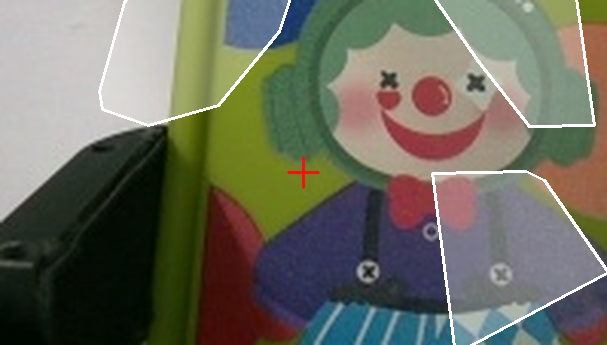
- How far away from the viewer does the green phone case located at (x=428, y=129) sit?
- Roughly 3.2 inches.
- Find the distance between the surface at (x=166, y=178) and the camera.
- Maybe 3.3 inches.
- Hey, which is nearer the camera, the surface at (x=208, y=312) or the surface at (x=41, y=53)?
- Going with the surface at (x=208, y=312).
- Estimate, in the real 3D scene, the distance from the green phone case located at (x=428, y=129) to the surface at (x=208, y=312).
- Looks like 1.4 inches.
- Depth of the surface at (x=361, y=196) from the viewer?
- Roughly 3.2 inches from the viewpoint.
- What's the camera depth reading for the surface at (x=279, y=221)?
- Approximately 3.2 inches.
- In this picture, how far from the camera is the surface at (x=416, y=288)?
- Somewhere near 3.1 inches.
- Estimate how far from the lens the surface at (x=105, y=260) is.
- 2.8 inches or so.
